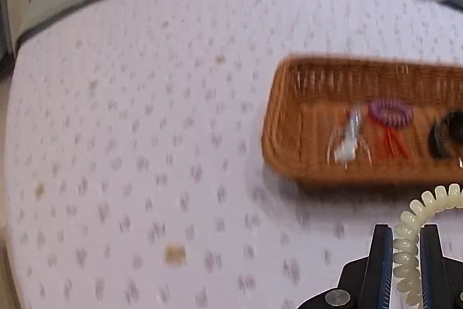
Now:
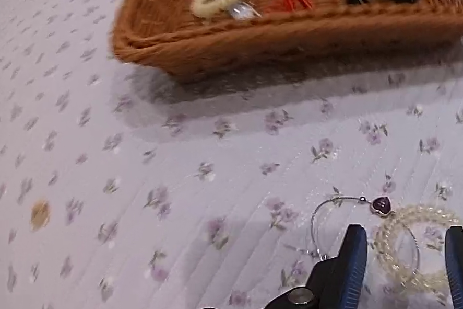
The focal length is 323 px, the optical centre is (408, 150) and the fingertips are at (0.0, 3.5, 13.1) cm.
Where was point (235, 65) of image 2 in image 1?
[347, 186]
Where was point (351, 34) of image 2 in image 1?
[434, 181]
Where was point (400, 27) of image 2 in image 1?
out of view
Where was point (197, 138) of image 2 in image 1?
[321, 233]
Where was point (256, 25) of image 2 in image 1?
[369, 168]
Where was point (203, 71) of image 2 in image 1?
[325, 187]
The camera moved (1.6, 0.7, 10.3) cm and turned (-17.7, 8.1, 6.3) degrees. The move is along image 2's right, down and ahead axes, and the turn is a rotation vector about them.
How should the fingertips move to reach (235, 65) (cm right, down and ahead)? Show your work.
Same point in image 1: (347, 186)
Lens distortion: too large to triangulate
Estimated depth ≈ 18.9 cm
Right of the camera ≈ -11.6 cm
Down from the camera ≈ -5.7 cm
Offset = (right, down, depth) − fingertips = (-11.6, -5.7, 18.9) − (0.0, 3.5, 13.1) = (-11.6, -9.2, 5.8) cm
If I closed now, would that point be between the fingertips? no
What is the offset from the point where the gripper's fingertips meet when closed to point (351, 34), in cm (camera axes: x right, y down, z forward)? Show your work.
Same point in image 1: (434, 181)
Lens distortion: too large to triangulate
Estimated depth ≈ 19.6 cm
Right of the camera ≈ -3.6 cm
Down from the camera ≈ -7.4 cm
Offset = (right, down, depth) − fingertips = (-3.6, -7.4, 19.6) − (0.0, 3.5, 13.1) = (-3.6, -10.9, 6.5) cm
If I closed now, would that point be between the fingertips? no
